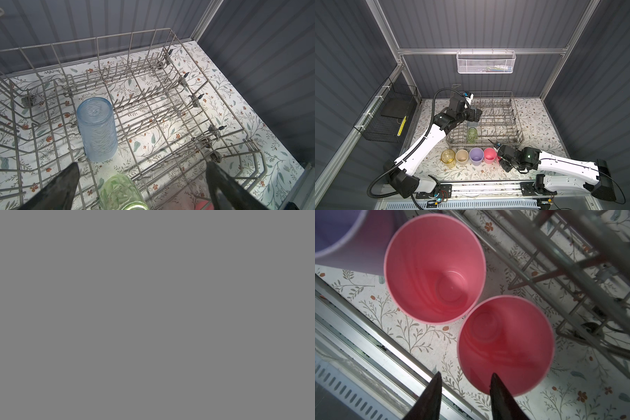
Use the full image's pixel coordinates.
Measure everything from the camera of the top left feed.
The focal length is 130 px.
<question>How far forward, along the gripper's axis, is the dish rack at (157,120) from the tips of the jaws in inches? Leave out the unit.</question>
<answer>12.1</answer>
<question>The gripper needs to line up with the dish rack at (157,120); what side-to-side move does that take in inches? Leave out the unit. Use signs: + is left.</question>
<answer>-2.2</answer>
